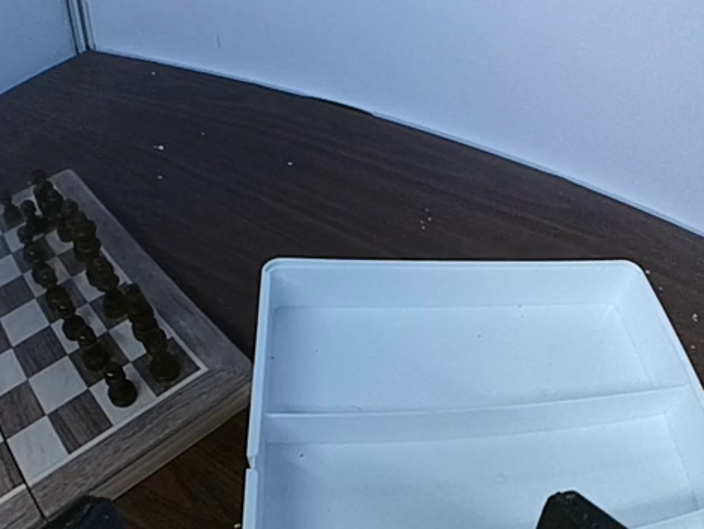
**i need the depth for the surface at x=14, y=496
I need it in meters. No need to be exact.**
~0.20 m

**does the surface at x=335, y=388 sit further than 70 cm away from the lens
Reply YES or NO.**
NO

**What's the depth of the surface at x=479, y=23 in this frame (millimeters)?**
~460 mm

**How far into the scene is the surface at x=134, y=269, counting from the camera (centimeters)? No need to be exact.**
~33 cm

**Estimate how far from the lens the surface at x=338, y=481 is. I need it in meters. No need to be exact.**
~0.25 m

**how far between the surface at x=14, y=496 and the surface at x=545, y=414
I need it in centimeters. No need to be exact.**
~30 cm

